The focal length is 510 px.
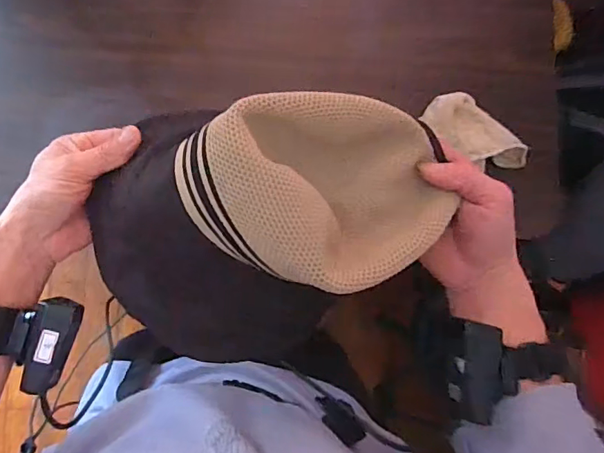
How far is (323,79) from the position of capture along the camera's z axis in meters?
0.673

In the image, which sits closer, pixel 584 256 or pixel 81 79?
pixel 81 79

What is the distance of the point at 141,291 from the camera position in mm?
408

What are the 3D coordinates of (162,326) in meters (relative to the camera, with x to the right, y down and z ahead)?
(-0.117, 0.081, 0.418)

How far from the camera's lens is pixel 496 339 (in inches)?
15.84

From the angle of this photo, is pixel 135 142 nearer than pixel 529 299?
Yes

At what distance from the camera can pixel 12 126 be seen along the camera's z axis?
1.949 ft

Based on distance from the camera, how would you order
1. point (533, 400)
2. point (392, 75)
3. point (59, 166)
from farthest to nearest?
point (392, 75) > point (533, 400) > point (59, 166)

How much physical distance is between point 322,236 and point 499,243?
154mm

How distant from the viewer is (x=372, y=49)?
2.229 ft

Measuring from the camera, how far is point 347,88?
68.2 centimetres

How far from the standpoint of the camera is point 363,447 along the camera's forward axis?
0.546 meters

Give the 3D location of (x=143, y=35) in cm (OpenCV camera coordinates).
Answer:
(-21.0, -25.4, 62.8)

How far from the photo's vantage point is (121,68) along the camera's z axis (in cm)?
62.4

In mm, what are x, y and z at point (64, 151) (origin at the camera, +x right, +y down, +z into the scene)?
(-197, -62, 393)

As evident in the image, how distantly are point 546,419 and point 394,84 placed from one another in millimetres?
419

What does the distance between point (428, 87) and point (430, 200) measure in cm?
30.0

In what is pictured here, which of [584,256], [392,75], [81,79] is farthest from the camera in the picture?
[584,256]

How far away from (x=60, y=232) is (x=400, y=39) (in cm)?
50.2

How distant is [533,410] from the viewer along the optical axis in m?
0.430

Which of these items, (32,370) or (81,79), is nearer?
(32,370)

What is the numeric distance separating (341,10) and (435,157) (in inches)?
13.03

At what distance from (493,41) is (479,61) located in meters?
0.029
